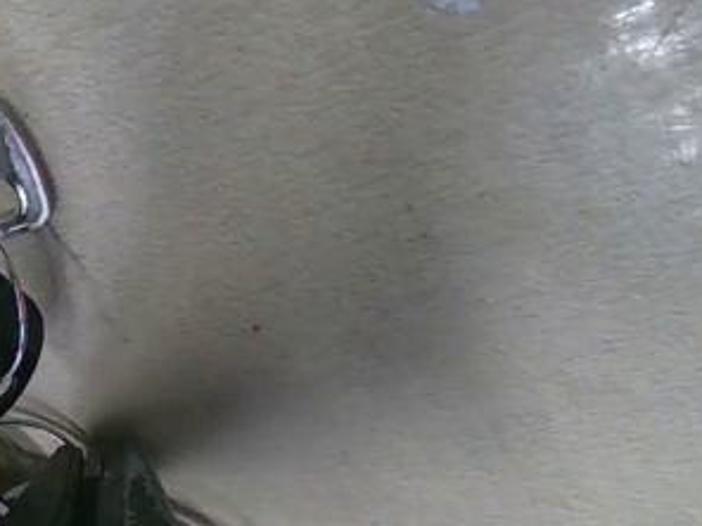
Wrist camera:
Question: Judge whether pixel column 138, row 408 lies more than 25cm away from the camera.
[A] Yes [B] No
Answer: [B]

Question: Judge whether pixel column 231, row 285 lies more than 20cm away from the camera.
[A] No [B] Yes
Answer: [A]

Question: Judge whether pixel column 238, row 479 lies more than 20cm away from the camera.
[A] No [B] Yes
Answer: [A]

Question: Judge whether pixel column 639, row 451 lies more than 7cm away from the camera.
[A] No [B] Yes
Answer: [B]

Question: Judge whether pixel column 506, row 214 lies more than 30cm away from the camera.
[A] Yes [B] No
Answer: [B]

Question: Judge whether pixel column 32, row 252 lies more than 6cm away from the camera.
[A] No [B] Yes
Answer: [B]

